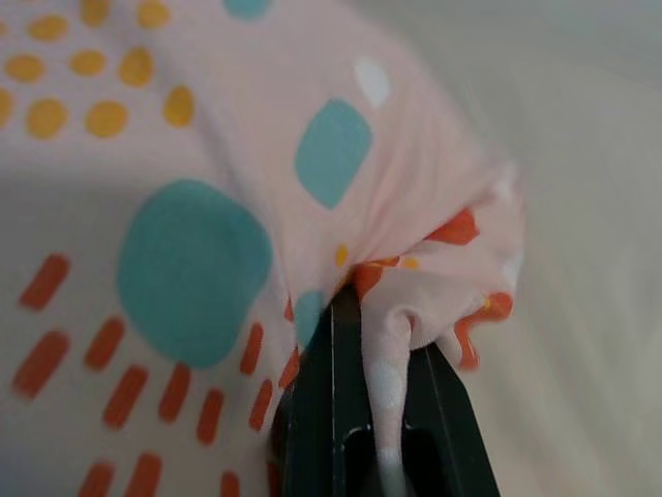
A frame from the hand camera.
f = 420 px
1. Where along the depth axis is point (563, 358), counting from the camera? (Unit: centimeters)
about 23.7 cm
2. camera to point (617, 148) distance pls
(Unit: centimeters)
about 30.8 cm
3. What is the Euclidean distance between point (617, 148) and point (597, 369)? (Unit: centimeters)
about 17.4 cm
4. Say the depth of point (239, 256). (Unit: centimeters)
about 7.3 cm
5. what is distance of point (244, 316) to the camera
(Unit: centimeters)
about 7.3 cm
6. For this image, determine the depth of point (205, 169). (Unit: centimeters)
about 7.1 cm
